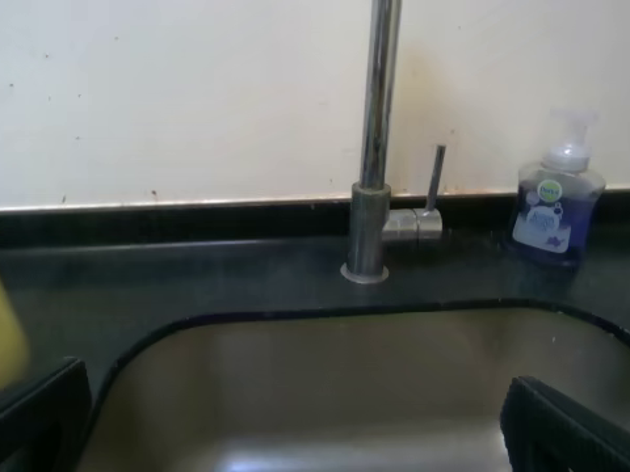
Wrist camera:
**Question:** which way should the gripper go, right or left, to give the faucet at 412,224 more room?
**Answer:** left

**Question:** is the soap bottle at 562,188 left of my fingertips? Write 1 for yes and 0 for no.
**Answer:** 0

